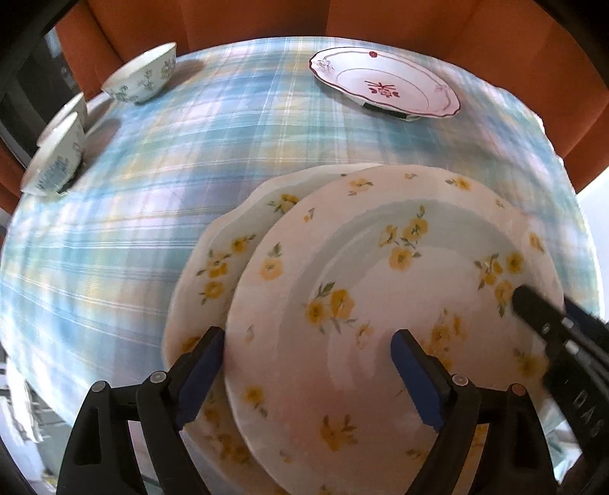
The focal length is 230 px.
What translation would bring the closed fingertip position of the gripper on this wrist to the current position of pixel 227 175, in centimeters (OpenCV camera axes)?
(-6.2, -10.5, 3.6)

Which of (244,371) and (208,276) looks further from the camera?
(208,276)

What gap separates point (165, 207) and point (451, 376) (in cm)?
20.8

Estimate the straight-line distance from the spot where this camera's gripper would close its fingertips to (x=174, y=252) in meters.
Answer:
0.104

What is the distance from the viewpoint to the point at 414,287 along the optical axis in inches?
4.53

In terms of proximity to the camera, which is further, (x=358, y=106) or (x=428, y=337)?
(x=358, y=106)

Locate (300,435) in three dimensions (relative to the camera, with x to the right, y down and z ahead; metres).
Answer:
(-0.002, 0.068, 0.077)

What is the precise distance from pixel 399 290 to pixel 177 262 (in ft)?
0.464

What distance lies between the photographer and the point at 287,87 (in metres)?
0.209

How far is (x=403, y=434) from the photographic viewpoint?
9.2 cm

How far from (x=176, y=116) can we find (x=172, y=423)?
0.933ft

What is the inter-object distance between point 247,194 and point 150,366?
0.458ft

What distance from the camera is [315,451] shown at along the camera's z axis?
2.99 inches

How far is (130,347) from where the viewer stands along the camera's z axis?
125mm

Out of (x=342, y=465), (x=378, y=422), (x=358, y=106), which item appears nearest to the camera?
(x=342, y=465)

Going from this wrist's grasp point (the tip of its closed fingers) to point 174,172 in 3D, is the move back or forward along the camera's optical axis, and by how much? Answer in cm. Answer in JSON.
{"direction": "forward", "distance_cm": 3.9}

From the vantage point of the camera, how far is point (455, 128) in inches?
7.71

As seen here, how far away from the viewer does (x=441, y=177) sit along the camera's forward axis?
10.7 centimetres

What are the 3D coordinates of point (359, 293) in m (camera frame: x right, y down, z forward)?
(0.026, 0.013, 0.111)

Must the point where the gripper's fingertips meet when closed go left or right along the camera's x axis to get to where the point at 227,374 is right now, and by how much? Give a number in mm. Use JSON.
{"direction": "left", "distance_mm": 31}

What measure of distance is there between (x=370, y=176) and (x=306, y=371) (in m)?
0.095

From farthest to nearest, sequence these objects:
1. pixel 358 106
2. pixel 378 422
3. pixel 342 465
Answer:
1. pixel 358 106
2. pixel 378 422
3. pixel 342 465

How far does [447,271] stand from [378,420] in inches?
3.50

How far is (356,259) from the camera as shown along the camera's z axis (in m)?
0.108

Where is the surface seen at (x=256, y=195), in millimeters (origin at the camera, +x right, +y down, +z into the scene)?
(-27, -38, 120)

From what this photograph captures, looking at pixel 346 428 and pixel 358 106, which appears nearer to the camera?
pixel 346 428

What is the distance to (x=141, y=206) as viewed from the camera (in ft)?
0.523
